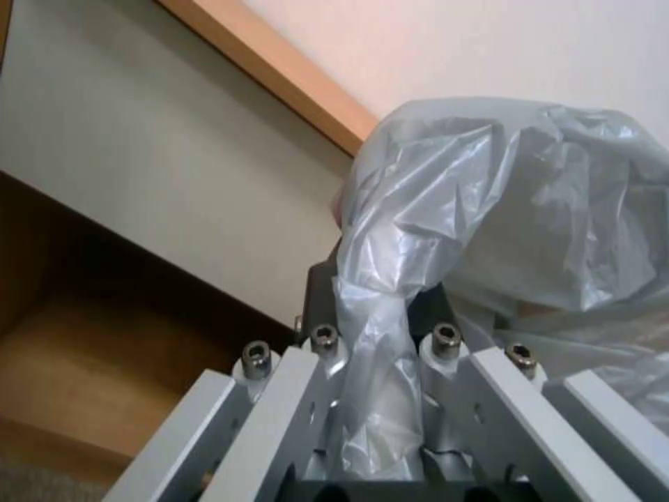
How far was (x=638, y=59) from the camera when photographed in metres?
0.598

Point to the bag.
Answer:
[376, 362]

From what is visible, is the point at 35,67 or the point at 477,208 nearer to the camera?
the point at 477,208

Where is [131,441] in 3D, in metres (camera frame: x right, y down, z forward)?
(-0.242, 0.169, 0.402)

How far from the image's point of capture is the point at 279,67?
0.251m

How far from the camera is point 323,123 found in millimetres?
256

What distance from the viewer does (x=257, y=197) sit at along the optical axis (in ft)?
0.944

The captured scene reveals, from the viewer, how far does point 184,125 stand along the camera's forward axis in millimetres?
259

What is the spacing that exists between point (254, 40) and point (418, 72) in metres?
0.383

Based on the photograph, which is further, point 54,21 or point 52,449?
point 52,449

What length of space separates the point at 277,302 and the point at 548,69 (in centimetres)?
56.9

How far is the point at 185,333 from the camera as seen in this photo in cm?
55.2

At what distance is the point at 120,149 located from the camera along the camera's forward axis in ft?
0.850

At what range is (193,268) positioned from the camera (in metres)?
0.303

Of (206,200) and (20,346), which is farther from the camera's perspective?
(20,346)

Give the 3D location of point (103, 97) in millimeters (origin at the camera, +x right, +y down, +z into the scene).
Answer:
(-168, -85, 245)

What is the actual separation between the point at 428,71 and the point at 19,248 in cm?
57.2

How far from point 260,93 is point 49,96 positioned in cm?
14.9
